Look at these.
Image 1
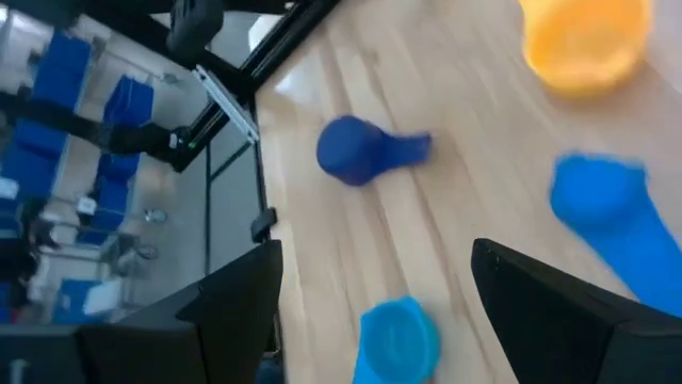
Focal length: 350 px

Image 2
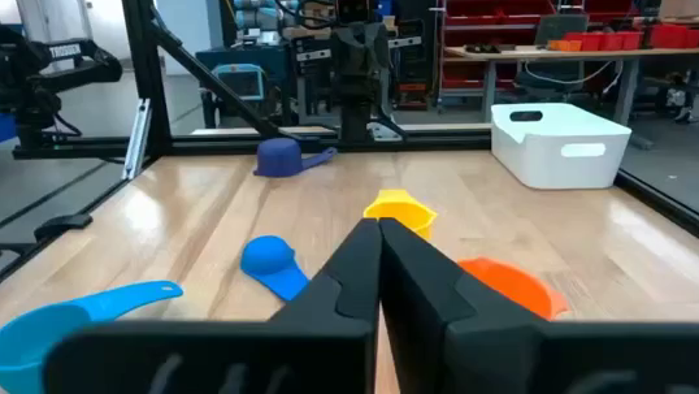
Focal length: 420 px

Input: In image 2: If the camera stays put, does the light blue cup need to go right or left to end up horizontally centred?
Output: right
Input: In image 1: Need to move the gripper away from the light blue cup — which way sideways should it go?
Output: left
